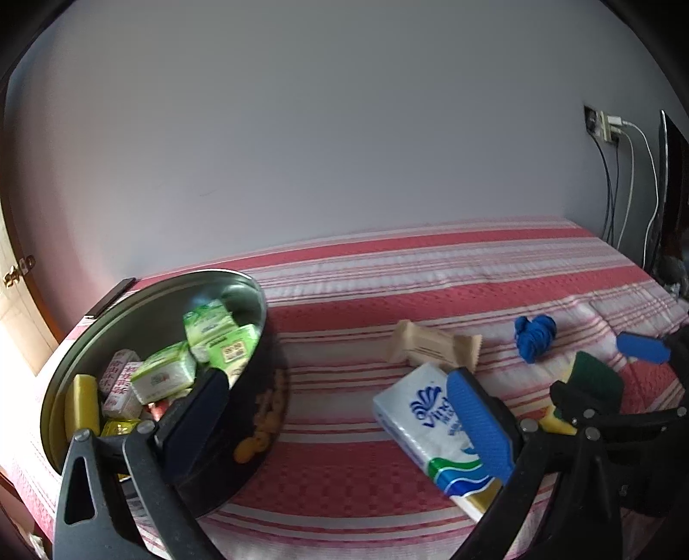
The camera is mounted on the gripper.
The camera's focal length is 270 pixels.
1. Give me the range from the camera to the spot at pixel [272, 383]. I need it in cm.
The camera is 16.8 centimetres from the spot at pixel [272, 383].
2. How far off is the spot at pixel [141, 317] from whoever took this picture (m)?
The spot at pixel [141, 317] sits about 0.264 metres away.
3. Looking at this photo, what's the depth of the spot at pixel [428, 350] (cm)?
18.9 centimetres or so.
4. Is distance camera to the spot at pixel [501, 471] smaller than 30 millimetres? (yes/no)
no
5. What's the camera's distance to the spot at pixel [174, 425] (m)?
Somewhere near 0.063 metres.
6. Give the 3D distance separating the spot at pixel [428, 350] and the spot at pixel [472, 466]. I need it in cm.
About 9.8 centimetres, straight-line.
